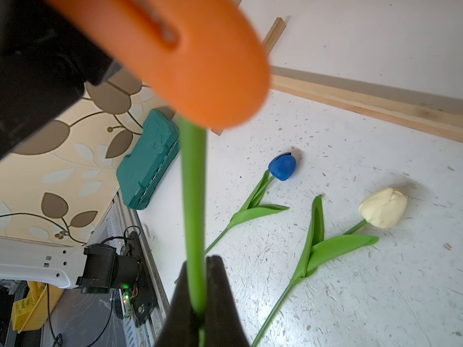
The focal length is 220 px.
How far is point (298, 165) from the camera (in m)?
0.350
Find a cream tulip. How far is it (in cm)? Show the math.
Pixel: (381, 209)
Edge pixels: (373, 225), (392, 188)
Apparent size = √((392 - 373)² + (225 - 188)²) = 42 px
Actual size ≈ 4.1 cm
Depth = focal length · actual size / apparent size = 220 · 4.1 / 42 = 21.5 cm
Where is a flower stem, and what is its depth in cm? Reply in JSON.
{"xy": [361, 224], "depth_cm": 25.5}
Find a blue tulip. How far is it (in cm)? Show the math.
Pixel: (283, 164)
Edge pixels: (273, 175), (293, 156)
Apparent size = √((293 - 273)² + (175 - 156)²) = 28 px
Actual size ≈ 3.9 cm
Depth = focal length · actual size / apparent size = 220 · 3.9 / 28 = 30.6 cm
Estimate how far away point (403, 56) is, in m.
0.299
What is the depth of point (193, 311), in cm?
7.3
